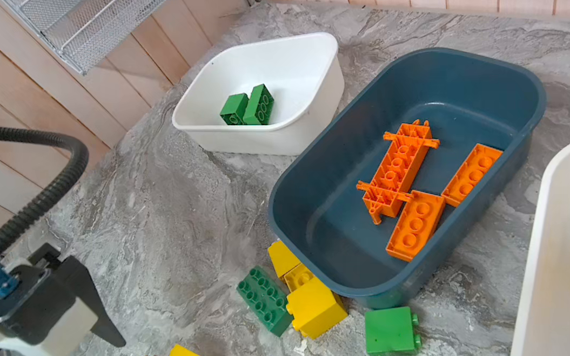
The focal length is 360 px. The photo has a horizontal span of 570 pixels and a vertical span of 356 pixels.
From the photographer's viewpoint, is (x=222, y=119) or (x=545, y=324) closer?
(x=545, y=324)

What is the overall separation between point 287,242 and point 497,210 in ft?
0.620

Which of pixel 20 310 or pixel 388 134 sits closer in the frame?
pixel 20 310

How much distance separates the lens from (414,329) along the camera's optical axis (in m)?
0.274

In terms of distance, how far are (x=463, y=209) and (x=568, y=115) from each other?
17.5 centimetres

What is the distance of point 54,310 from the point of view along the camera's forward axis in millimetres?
209

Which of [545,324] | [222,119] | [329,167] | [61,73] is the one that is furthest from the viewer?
[61,73]

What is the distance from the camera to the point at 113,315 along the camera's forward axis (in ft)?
1.524

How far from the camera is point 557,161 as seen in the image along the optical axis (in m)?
0.238

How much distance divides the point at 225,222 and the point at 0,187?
0.512 metres

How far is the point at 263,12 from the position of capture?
783 mm

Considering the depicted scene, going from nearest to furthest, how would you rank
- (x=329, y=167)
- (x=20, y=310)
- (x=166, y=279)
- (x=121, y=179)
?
(x=20, y=310) → (x=329, y=167) → (x=166, y=279) → (x=121, y=179)

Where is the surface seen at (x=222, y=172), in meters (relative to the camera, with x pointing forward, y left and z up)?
(0.527, 0.086, 0.006)

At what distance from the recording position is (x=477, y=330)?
262 millimetres

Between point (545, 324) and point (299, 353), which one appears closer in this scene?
point (545, 324)

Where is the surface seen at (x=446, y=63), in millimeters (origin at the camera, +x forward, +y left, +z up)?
(362, -166, 110)

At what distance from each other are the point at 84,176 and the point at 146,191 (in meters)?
0.202

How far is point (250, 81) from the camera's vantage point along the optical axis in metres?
0.609

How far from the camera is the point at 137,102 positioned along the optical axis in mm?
817

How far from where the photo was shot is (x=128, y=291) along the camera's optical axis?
47.7 centimetres

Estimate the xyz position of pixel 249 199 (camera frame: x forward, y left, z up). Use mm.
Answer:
(468, 43, -26)

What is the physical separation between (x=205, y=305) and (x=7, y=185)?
543mm

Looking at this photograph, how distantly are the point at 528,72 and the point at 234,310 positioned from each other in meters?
0.347
